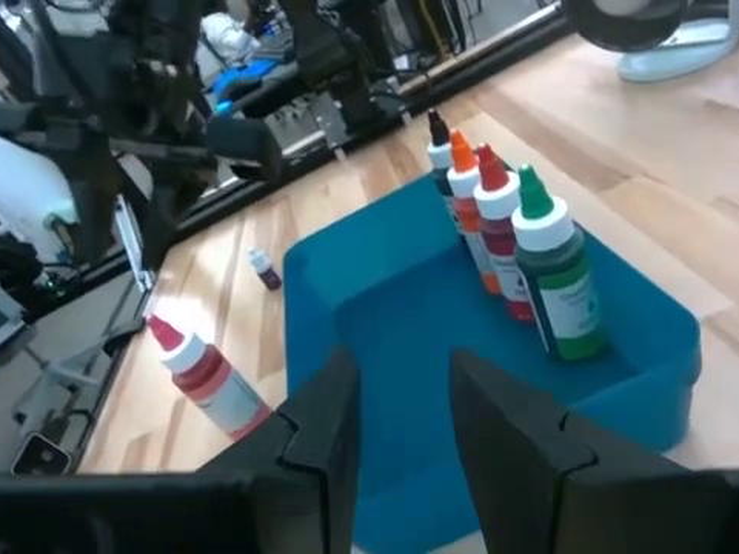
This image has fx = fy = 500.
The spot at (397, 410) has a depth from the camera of 32.6 centimetres.
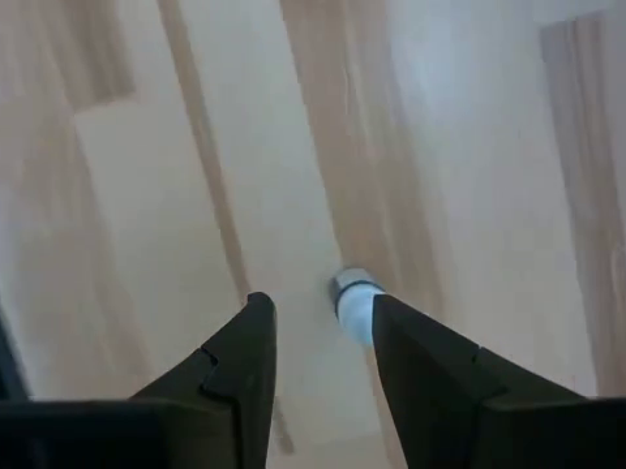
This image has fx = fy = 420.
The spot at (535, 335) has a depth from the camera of 17.9 centimetres.
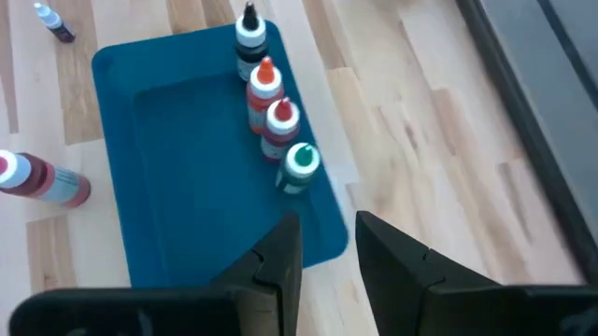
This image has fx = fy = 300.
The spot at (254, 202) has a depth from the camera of 34.0 centimetres.
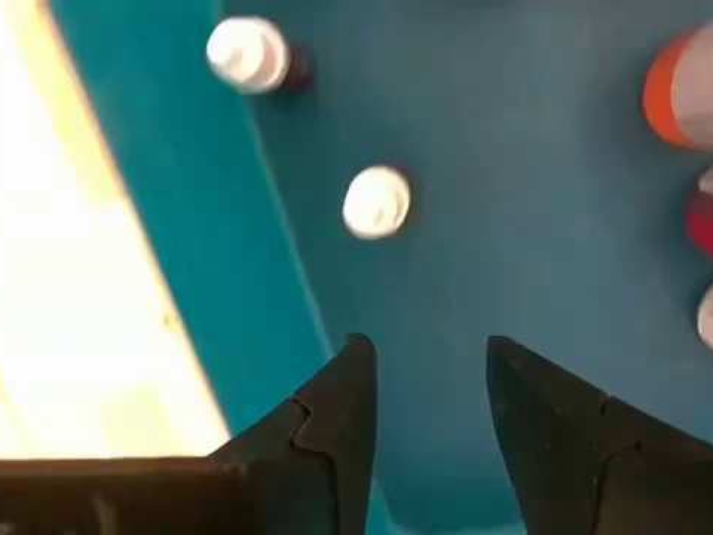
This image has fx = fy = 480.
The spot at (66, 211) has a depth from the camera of 19.7 centimetres.
